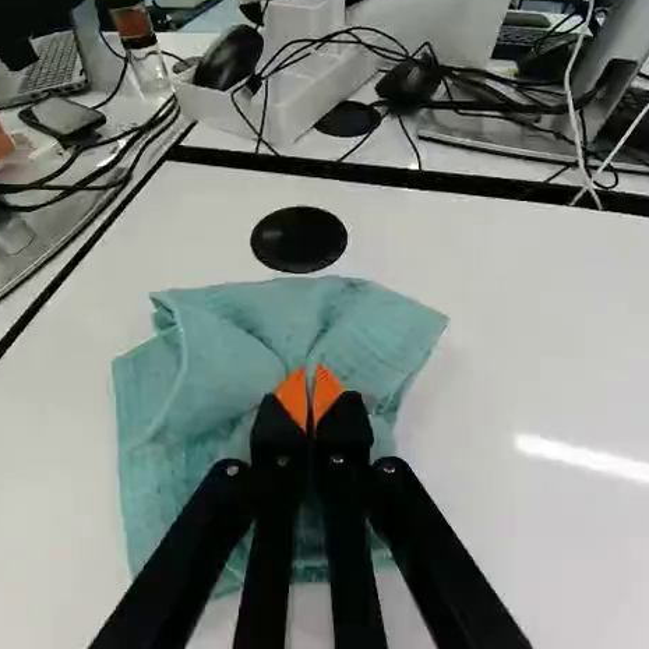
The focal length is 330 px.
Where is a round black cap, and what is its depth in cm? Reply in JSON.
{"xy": [299, 239], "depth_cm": 29.8}
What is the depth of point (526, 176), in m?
0.331
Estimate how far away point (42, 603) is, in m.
0.158
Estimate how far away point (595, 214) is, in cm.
30.6
